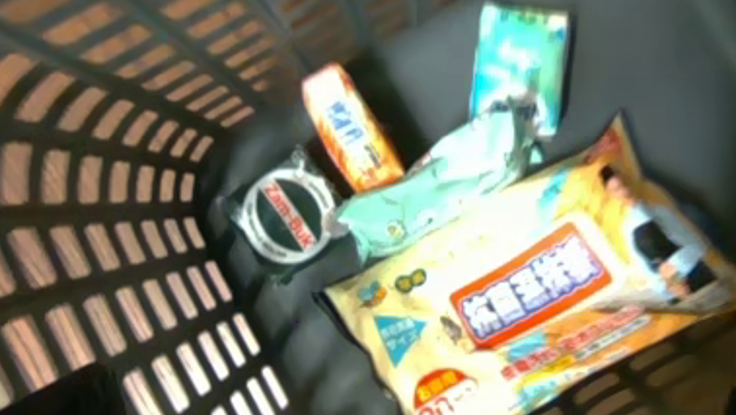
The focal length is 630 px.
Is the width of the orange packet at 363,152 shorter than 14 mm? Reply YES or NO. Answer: NO
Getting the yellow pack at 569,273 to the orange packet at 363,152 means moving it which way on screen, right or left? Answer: left
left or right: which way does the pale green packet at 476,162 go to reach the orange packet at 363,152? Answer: left
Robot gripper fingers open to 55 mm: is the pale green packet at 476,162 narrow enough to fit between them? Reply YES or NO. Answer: YES
